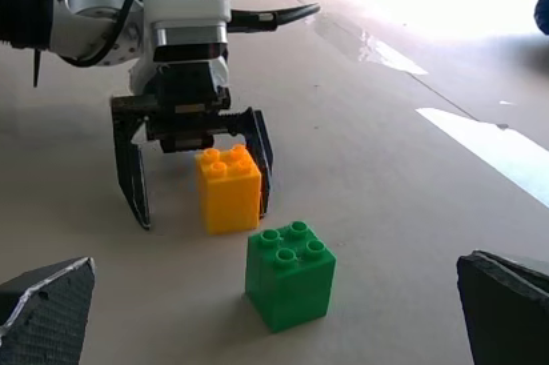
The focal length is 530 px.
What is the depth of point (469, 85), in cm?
47.6
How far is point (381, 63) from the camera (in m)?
0.518
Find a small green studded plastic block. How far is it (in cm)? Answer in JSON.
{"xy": [289, 263], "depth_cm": 23.1}
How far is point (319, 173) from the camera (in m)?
0.356
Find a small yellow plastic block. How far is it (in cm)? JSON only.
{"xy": [228, 173], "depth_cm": 29.0}
